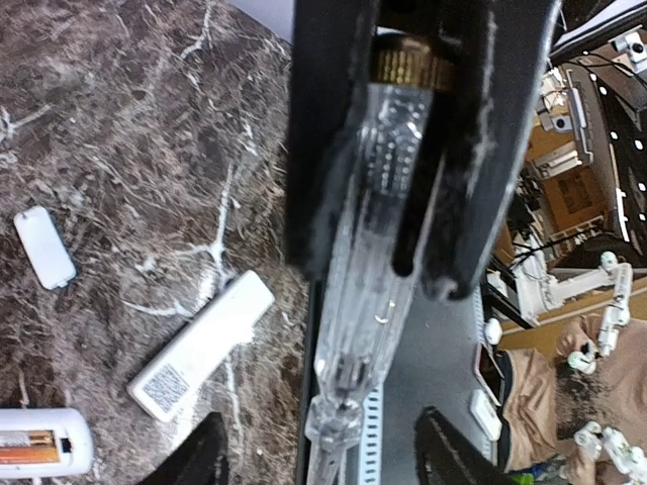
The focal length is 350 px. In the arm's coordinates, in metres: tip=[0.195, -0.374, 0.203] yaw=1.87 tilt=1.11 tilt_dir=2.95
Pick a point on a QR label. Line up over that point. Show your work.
QR label: pixel (167, 388)
Spot straight below the gripper: (153, 410)
Error right in the picture: about 0.009 m
Error up in the picture: about 0.017 m
Picture right, in the arm's axes = (cos(yaw), sin(yaw)) = (cos(1.87), sin(1.87)) = (-0.295, 0.956)
Picture up, in the arm's axes = (-sin(yaw), cos(yaw)) = (-0.956, -0.295)
Move = error right * picture right + error up * picture up = 0.009 * (-0.295, 0.956) + 0.017 * (-0.956, -0.295) = (-0.019, 0.004) m
New position = tip + move = (0.195, -0.374) + (-0.019, 0.004) = (0.176, -0.370) m
Length of the move = sqrt((-0.019)^2 + 0.004^2) = 0.019 m
Lined up to begin with (within 0.02 m)? 0.019 < 0.02, so yes
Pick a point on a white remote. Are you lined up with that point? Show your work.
White remote: pixel (189, 359)
Spot straight below the gripper: (153, 410)
Error right in the picture: about 0.024 m
Error up in the picture: about 0.041 m
Picture right, in the arm's axes = (cos(yaw), sin(yaw)) = (cos(1.87), sin(1.87)) = (-0.295, 0.956)
Picture up, in the arm's axes = (-sin(yaw), cos(yaw)) = (-0.956, -0.295)
Move = error right * picture right + error up * picture up = 0.024 * (-0.295, 0.956) + 0.041 * (-0.956, -0.295) = (-0.046, 0.011) m
New position = tip + move = (0.195, -0.374) + (-0.046, 0.011) = (0.149, -0.363) m
Length of the move = sqrt((-0.046)^2 + 0.011^2) = 0.047 m
Lined up (within 0.02 m)? 0.047 >= 0.02, so no
